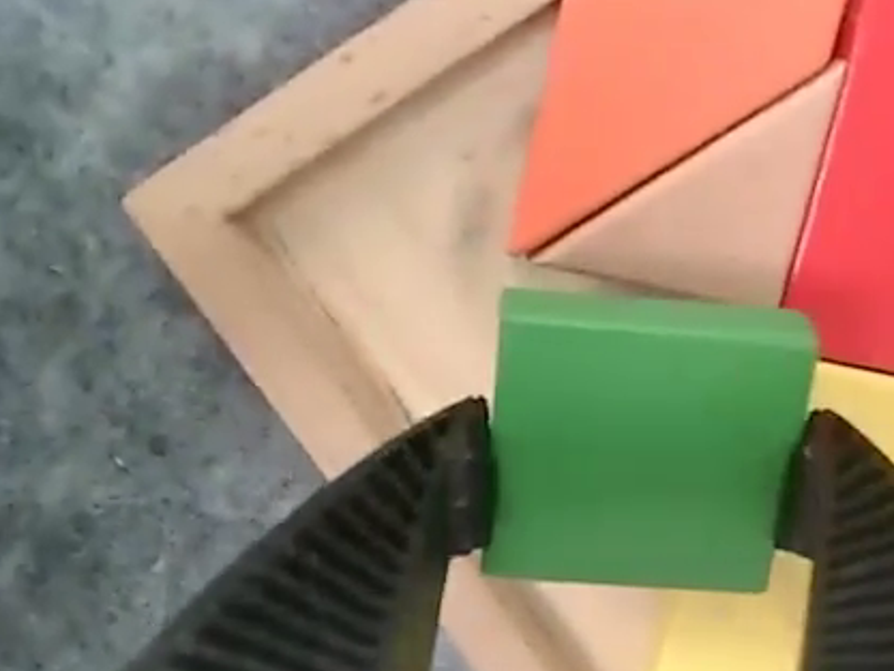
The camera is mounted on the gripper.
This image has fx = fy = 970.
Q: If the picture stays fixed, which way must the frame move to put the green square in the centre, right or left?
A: right
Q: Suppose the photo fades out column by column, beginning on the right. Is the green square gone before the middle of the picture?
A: yes
